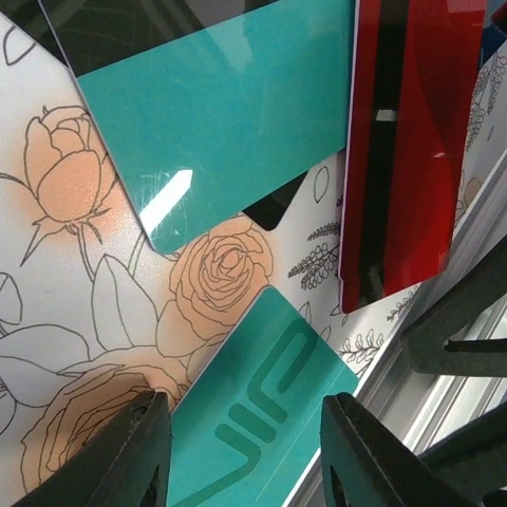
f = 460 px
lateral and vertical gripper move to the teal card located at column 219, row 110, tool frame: left by 1 cm, up by 6 cm
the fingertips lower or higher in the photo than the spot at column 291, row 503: higher
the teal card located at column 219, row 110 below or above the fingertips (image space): above
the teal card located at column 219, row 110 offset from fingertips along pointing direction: 2 cm
